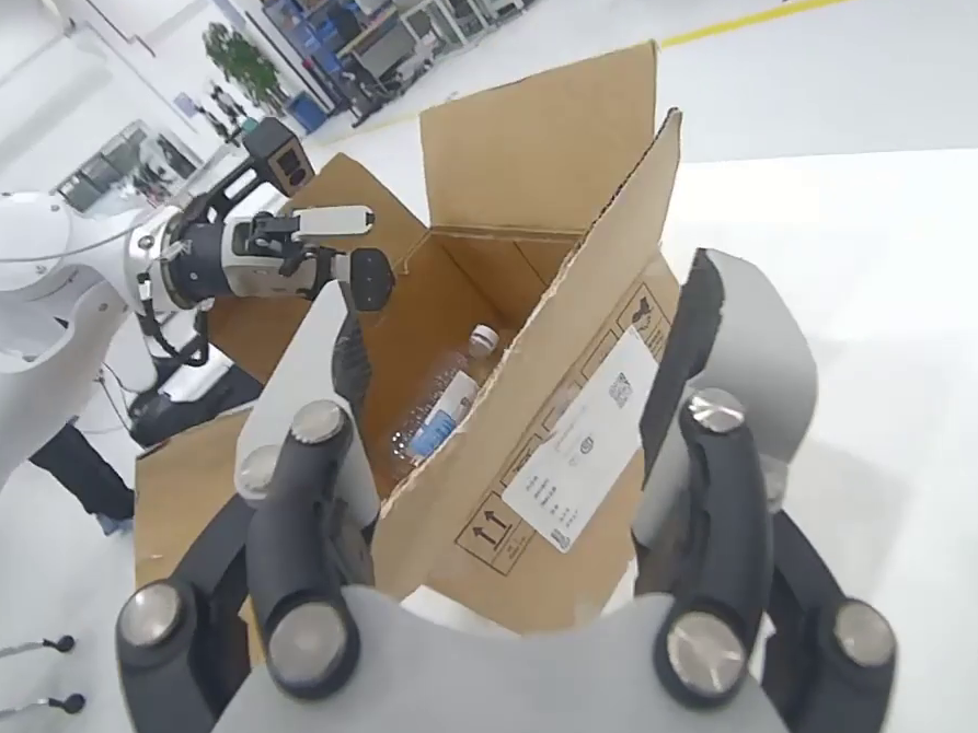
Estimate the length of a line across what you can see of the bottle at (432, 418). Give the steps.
True size ≈ 16.8 cm
Endpoints: (397, 474), (490, 328)
Size in pixels = √((490 − 397)² + (474 − 328)²) = 173 px
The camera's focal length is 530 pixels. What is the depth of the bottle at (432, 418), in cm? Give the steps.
Depth = focal length × true size ÷ size in pixels = 530 × 16.8 ÷ 173 = 51.5 cm
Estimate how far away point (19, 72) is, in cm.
583.3
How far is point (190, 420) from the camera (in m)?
2.109
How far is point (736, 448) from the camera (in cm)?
8.0
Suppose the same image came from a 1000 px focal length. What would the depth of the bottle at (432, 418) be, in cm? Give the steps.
Depth = focal length × true size ÷ size in pixels = 1000 × 16.8 ÷ 173 = 97.1 cm
